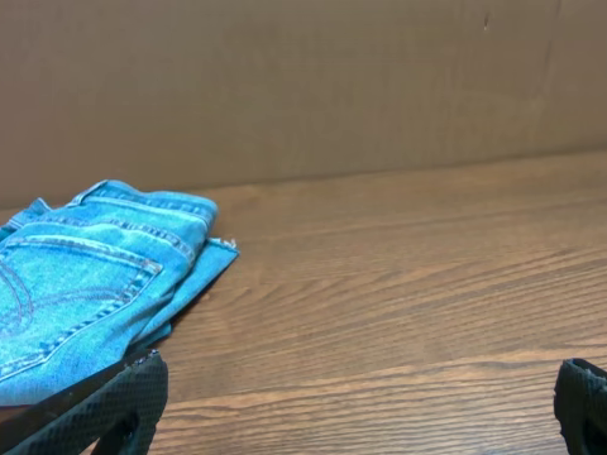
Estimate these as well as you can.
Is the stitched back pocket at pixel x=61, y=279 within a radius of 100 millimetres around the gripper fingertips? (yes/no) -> No
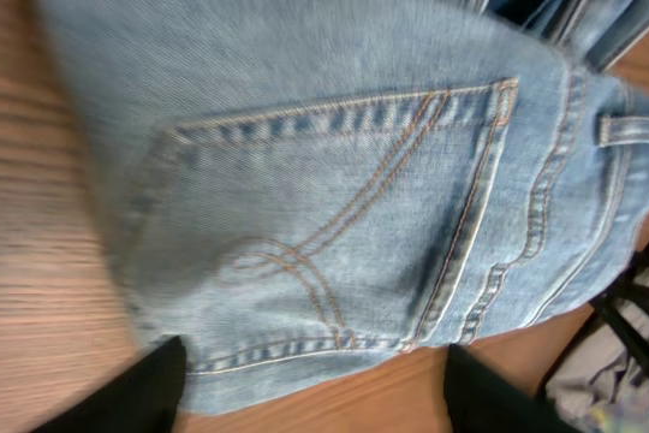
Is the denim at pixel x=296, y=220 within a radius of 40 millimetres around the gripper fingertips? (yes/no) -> No
